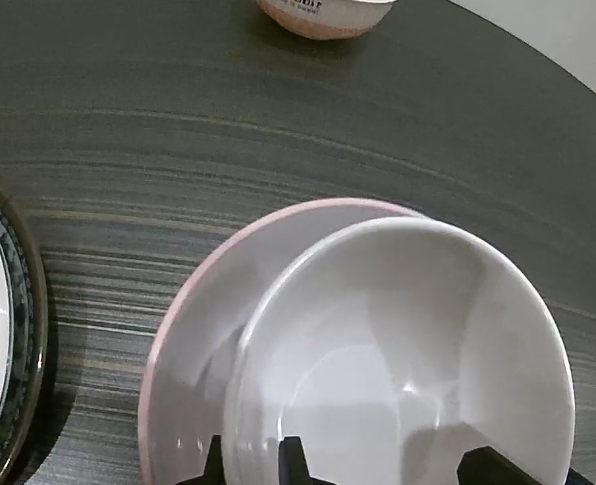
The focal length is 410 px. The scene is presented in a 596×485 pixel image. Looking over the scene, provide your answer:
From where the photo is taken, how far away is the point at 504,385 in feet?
0.40

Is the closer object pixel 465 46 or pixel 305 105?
pixel 305 105

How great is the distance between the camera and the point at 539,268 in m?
0.25

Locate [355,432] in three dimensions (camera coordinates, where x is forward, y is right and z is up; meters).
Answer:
(0.131, 0.022, -0.065)

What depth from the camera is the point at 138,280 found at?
0.17 metres

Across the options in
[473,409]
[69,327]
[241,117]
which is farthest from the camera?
[241,117]

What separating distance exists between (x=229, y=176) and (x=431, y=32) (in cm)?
26.3

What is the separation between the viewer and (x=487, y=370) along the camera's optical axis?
126mm

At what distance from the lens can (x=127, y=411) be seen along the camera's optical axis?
150 mm

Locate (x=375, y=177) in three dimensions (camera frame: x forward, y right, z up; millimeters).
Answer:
(234, 45, 39)

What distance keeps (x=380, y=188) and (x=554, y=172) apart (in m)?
0.19

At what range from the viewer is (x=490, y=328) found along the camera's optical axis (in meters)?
0.12

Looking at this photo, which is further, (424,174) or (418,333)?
(424,174)

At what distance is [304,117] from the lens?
240 mm

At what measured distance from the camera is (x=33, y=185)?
0.18 meters

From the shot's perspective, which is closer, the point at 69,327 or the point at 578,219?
the point at 69,327

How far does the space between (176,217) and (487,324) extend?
0.476ft

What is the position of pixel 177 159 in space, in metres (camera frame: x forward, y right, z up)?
(0.207, -0.062, 0.045)

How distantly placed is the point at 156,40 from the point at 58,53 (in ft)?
0.22

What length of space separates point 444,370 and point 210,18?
273 mm

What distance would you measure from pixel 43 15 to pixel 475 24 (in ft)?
1.36

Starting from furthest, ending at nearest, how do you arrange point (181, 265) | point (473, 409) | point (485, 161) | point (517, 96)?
point (517, 96) > point (485, 161) > point (181, 265) > point (473, 409)

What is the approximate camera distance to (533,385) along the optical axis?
11.5 cm
